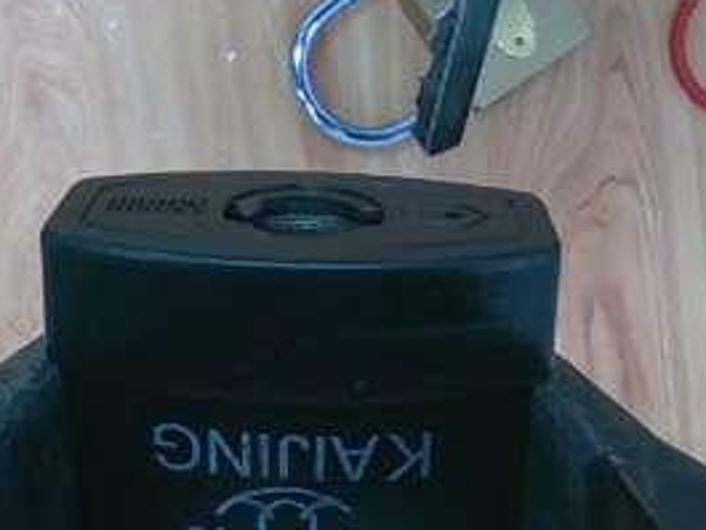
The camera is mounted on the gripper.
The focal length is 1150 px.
Which one is closer up, the point at <139, 195> or the point at <592, 355>?
Answer: The point at <139, 195>
Say how far the point at <142, 219> is from the point at <73, 502>.
Answer: 3.4 cm
Is the gap between the camera and the point at <142, 219> smaller than 26 cm? Write 1 for yes and 0 for no.
Answer: 1
